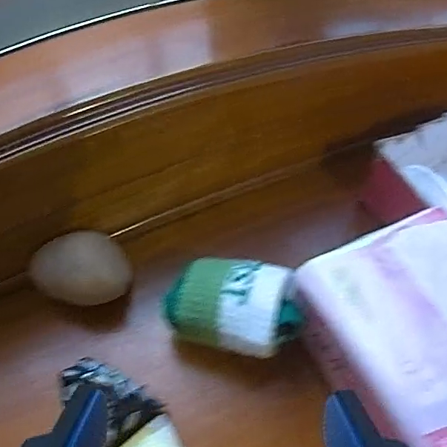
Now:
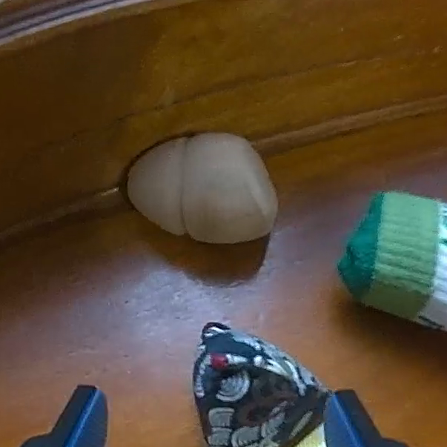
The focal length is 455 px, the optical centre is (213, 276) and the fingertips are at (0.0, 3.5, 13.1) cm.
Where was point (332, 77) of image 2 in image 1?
[175, 174]
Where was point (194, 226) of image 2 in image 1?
[68, 295]
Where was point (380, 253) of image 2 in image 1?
[179, 303]
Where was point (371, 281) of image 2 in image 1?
[176, 323]
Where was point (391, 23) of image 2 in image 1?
[225, 123]
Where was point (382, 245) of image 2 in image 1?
[180, 298]
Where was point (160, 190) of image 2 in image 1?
[45, 272]
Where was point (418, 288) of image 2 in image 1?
[207, 326]
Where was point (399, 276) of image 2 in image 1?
[193, 318]
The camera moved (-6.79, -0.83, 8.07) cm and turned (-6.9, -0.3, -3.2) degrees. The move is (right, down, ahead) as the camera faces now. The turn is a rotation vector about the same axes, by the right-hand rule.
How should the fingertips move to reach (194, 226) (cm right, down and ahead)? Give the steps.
Match in image 1: (68, 295)
Lens distortion: small
Corrected for the turn = (68, 295) rotated by (6.9, 0.3, 3.2) degrees = (71, 232)
Disparity in x = 71 - 194 = -123 px
Pixels from centre = 71 - 213 = -142 px
Depth = (focal length * move right - pixels from centre * move ahead) / disparity = (455 * (-6.79) - (-142) * 8.07) / (-123) = (-3089.45 - (-1145.94)) / (-123) = -1943.51 / (-123) = 15.8 cm
Right of the camera = (x - centre x) * depth / focal length = (194 - 213) * 15.8 / 455 = -0.7 cm
Down from the camera = (y - centre y) * depth / focal length = (226 - 276) * 15.8 / 455 = -1.7 cm
From the fingertips = (right, down, depth) - fingertips = (-0.7, -1.7, 15.8) - (0.0, 3.5, 13.1) = (-0.7, -5.2, 2.7) cm
Would the fingertips close on that exact spot? no
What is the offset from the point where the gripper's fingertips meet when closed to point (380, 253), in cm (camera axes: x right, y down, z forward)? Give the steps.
Match in image 1: (179, 303)
Lens distortion: small
Corrected for the turn = (179, 303) rotated by (6.9, 0.3, 3.2) degrees = (181, 246)
Disparity in x = 181 - 380 = -199 px
Pixels from centre = 181 - 213 = -32 px
Depth = (focal length * move right - pixels from centre * move ahead) / disparity = (455 * (-6.79) - (-32) * 8.07) / (-199) = (-3089.45 - (-258.24)) / (-199) = -2831.21 / (-199) = 14.2 cm
Right of the camera ≈ 5.5 cm
Down from the camera ≈ -0.8 cm
From the fingertips = (right, down, depth) - fingertips = (5.5, -0.8, 14.2) - (0.0, 3.5, 13.1) = (5.5, -4.3, 1.1) cm
Would the fingertips close on that exact spot? no
